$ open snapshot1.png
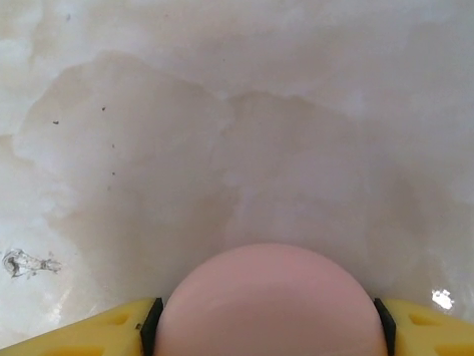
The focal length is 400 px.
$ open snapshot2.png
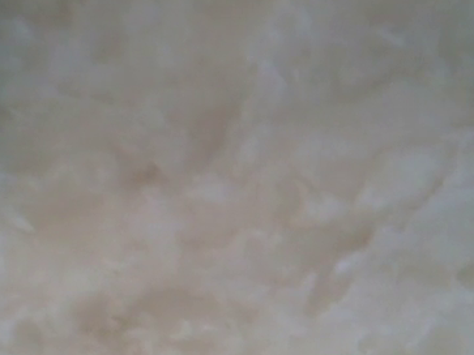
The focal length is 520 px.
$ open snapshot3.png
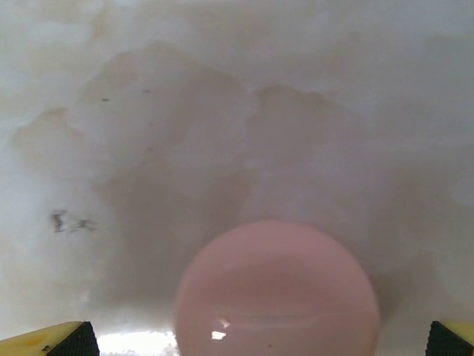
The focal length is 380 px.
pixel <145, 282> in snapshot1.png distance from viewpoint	0.10 meters
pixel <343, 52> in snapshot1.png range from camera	0.08 meters
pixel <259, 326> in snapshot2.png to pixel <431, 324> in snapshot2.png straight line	0.08 meters
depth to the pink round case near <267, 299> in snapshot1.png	0.07 meters
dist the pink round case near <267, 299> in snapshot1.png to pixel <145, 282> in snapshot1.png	0.04 meters
